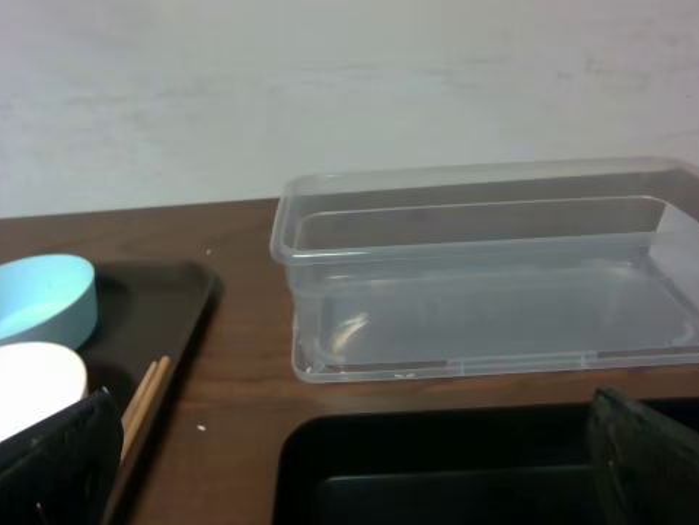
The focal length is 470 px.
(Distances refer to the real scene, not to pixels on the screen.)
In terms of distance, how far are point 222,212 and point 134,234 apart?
0.344ft

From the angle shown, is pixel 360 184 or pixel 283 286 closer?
pixel 360 184

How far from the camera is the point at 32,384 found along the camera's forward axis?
11.90 inches

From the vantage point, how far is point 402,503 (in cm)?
25.0

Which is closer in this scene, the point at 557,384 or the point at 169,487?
the point at 169,487

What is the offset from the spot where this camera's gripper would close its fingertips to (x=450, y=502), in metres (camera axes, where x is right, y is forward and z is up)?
(0.055, 0.154, -0.092)

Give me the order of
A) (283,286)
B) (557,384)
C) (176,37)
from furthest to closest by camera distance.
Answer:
(176,37) > (283,286) > (557,384)

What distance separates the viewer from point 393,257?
0.282 meters

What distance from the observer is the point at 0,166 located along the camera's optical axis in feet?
1.902

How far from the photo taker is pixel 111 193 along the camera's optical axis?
603 mm

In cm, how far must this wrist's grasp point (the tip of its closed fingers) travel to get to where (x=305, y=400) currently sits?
23.4

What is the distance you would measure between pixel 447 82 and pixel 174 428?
0.460m

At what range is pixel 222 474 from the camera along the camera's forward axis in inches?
10.79

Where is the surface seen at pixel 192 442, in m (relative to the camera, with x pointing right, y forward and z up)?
(-0.098, 0.294, -0.113)

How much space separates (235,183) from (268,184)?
0.043 meters

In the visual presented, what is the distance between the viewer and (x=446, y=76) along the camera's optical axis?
0.545 metres

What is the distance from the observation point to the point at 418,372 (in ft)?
1.079

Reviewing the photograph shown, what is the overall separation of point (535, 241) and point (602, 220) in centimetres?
16.0

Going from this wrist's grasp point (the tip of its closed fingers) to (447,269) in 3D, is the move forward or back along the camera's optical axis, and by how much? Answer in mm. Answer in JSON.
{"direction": "forward", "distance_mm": 197}

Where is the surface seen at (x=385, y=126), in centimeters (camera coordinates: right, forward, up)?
(4.3, 57.2, 16.5)

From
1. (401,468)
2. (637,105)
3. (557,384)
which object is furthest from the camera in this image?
(637,105)

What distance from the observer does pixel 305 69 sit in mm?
536

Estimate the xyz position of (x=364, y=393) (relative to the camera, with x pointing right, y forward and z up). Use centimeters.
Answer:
(1.0, 32.1, -8.8)

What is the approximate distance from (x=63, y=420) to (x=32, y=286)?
398mm

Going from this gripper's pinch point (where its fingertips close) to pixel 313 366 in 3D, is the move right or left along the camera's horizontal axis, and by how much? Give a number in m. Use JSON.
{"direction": "left", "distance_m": 0.024}

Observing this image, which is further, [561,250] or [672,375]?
[672,375]

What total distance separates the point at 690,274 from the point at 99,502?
1.167 ft
